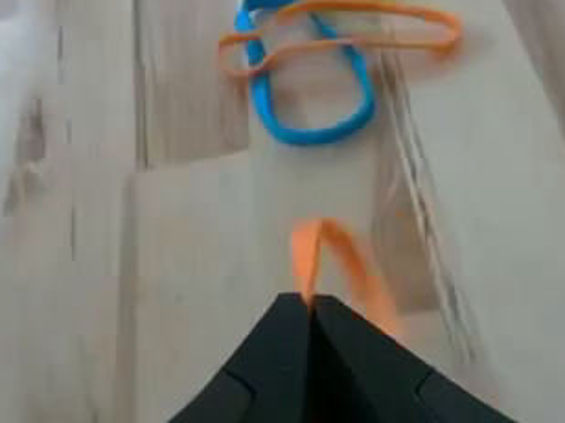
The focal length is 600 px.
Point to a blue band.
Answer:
(308, 72)

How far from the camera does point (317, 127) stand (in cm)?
18.8

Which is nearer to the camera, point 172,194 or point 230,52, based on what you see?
point 172,194

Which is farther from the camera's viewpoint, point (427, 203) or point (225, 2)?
point (225, 2)

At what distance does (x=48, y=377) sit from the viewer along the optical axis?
0.533ft

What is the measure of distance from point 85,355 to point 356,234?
0.083 m

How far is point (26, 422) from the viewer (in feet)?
0.514

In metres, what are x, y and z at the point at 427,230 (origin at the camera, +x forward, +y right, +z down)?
(0.162, 0.039, 0.005)

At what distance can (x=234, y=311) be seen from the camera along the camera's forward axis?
161 millimetres

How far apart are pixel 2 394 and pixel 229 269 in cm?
7.3

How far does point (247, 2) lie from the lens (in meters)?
0.219

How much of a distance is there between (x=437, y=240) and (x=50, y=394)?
0.371 feet

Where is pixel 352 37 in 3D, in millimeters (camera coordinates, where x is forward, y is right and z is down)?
(203, 23, -58)

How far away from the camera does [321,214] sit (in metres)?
0.171

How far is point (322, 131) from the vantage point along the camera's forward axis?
18.2 cm

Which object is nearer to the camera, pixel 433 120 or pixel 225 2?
pixel 433 120

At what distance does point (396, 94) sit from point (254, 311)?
0.081 meters

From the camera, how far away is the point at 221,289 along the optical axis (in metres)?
0.165
